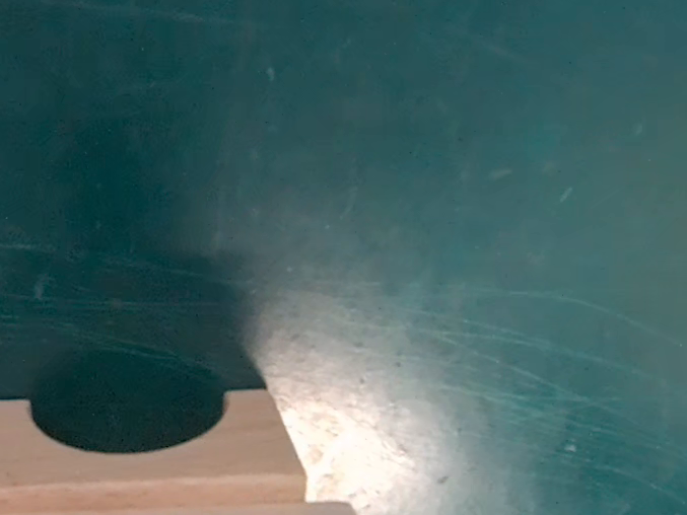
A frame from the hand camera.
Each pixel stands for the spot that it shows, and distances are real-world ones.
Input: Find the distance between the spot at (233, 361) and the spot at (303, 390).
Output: 0.017 m
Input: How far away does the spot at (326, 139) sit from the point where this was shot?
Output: 0.129 m
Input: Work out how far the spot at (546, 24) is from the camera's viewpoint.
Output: 0.135 m
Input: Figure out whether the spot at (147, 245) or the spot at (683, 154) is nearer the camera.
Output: the spot at (147, 245)
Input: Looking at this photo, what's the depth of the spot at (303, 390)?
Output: 0.145 m
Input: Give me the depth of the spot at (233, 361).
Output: 0.137 m
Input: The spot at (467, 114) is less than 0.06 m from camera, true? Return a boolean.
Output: false
